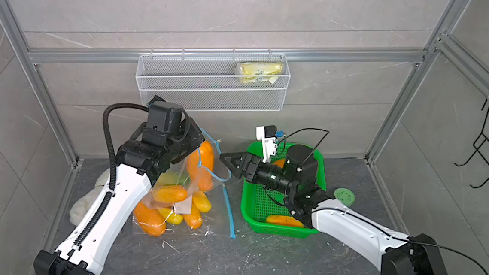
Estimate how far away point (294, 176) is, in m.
0.678
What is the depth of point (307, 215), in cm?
65.7
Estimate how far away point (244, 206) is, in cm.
96.6
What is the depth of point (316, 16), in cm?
85.2
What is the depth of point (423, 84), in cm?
98.6
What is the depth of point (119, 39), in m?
0.912
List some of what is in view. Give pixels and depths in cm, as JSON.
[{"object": "yellow packet in wire basket", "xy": [246, 68], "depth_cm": 87.1}]
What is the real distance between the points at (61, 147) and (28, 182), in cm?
27.8
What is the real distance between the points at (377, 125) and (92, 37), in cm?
101.4
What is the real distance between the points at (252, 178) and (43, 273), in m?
0.466
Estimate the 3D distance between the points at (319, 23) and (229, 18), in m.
0.254
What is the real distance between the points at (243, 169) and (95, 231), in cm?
36.7
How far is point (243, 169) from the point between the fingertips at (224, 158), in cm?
9.7
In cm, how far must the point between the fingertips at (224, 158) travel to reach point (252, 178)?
10.8
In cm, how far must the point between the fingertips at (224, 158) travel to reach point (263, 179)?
12.2
